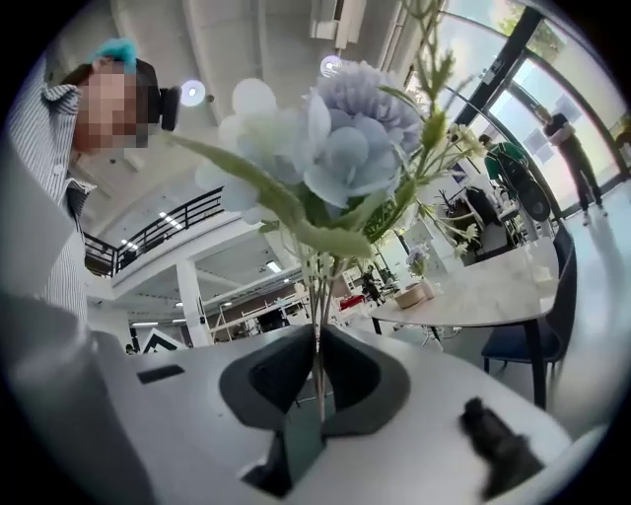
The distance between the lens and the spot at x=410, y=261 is 80.7 cm.
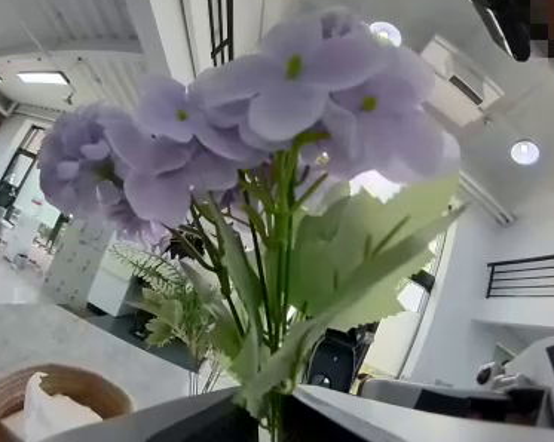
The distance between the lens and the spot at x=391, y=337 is 344.5 cm.
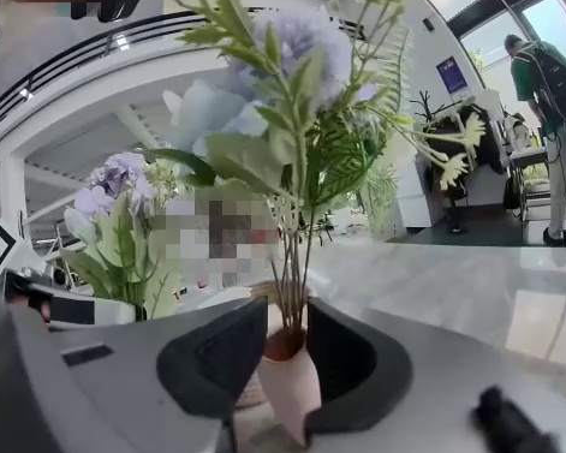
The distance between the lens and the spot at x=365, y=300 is 29.9 cm.
